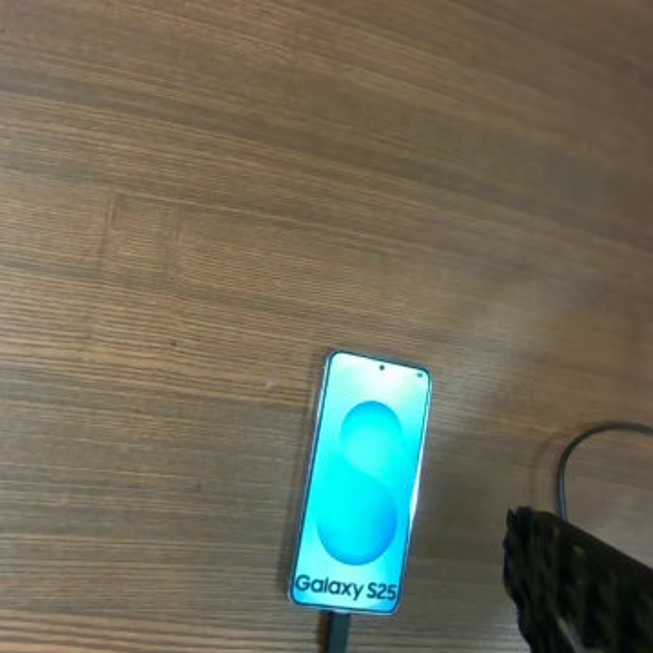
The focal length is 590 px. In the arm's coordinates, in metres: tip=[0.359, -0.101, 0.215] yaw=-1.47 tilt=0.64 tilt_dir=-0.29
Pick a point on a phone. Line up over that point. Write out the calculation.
Phone: pixel (361, 488)
Spot straight below the gripper: (123, 441)
Error right in the image ≈ 0.137 m
Error up in the image ≈ -0.027 m
Image right, in the arm's axes = (cos(yaw), sin(yaw)) = (cos(-1.47), sin(-1.47)) = (0.101, -0.995)
Image up, in the arm's axes = (-sin(yaw), cos(yaw)) = (0.995, 0.101)
Move = error right × image right + error up × image up = 0.137 × (0.101, -0.995) + (-0.027) × (0.995, 0.101) = (-0.013, -0.139) m
Goal = tip + move = (0.359, -0.101) + (-0.013, -0.139) = (0.346, -0.240) m
Length of the move = √((-0.013)² + (-0.139)²) = 0.140 m
Lined up before the move (within 0.02 m)? 0.140 ≥ 0.02, so no
